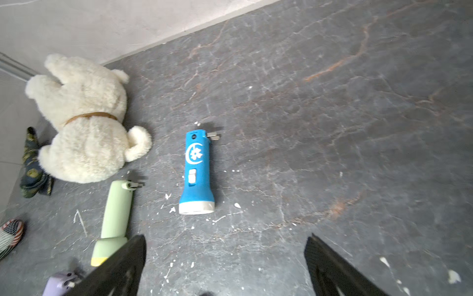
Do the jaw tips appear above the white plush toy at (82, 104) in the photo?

no

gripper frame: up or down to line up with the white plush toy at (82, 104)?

up

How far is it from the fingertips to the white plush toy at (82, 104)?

0.355 m

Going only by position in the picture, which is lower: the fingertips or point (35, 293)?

point (35, 293)

